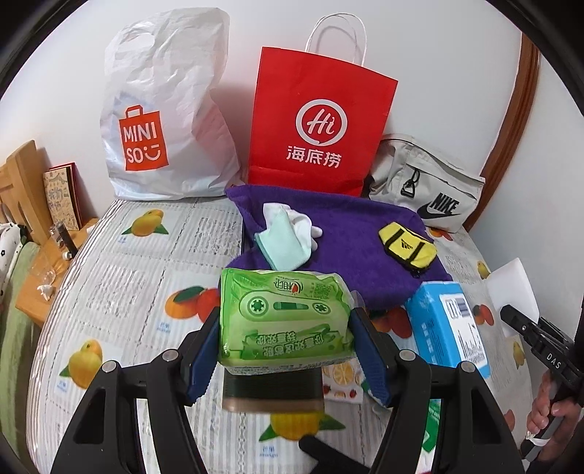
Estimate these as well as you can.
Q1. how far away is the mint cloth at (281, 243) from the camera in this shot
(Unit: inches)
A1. 11.3 inches

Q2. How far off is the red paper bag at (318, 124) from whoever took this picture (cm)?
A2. 32.5 centimetres

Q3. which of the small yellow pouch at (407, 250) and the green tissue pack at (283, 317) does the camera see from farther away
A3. the small yellow pouch

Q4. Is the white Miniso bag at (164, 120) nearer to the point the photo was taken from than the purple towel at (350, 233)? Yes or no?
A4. yes

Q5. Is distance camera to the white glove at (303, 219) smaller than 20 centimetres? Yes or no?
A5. no

